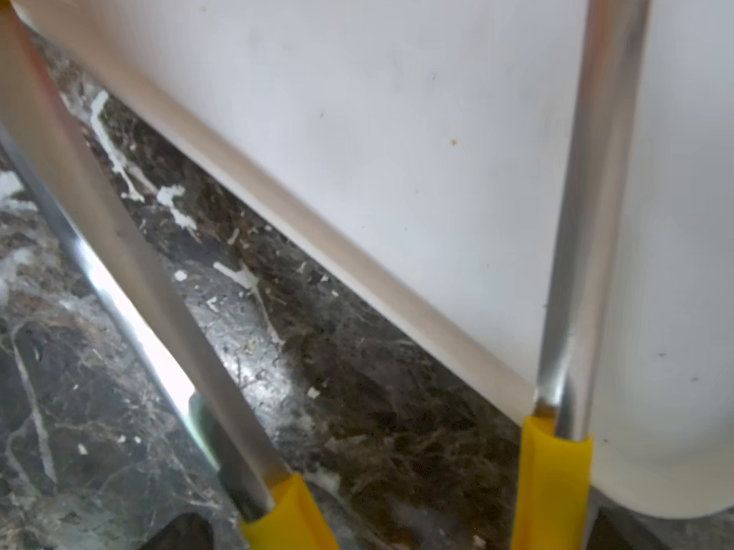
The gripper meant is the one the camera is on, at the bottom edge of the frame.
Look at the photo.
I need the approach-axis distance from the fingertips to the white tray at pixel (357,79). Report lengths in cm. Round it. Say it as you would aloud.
seven centimetres
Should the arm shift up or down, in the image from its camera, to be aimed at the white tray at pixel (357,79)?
up
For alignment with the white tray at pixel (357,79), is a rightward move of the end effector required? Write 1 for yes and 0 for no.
0
